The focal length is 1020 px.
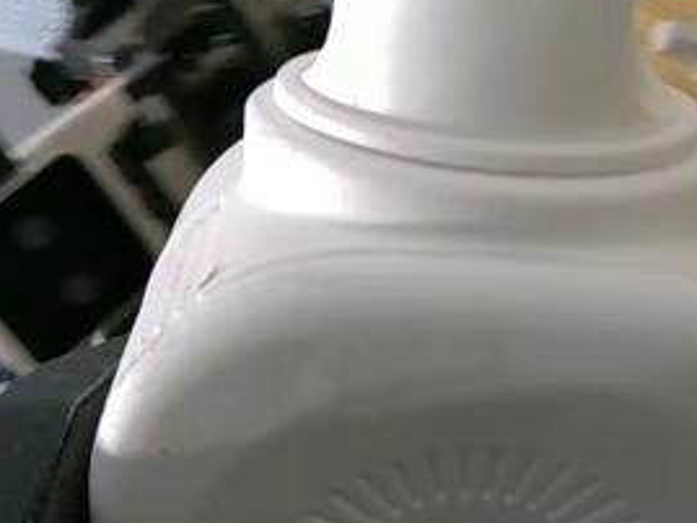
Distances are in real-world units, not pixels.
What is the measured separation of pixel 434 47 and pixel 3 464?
4.3cm

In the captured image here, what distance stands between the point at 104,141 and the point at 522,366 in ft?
0.628

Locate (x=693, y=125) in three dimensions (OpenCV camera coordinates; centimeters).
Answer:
(2.5, -1.0, 7.4)

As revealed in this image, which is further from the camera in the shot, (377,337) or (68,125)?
(68,125)

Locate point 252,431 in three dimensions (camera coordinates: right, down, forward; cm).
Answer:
(-0.6, 1.1, 6.6)

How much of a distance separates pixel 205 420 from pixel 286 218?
1.7cm

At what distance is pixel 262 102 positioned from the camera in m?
0.081

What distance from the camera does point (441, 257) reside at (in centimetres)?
6.8

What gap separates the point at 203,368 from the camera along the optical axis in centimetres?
6.6

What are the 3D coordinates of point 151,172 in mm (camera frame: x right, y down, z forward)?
(-48, -21, 243)

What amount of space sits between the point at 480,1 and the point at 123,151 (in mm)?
187

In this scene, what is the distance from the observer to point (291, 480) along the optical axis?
68 mm

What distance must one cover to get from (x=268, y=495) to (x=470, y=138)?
0.028 meters

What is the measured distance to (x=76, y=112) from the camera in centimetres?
24.2

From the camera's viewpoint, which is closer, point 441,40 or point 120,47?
point 441,40

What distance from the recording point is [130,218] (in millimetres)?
245

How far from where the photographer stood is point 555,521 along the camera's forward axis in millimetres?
71

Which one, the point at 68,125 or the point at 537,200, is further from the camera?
the point at 68,125

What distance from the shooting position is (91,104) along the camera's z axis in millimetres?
241

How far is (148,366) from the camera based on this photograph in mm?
68
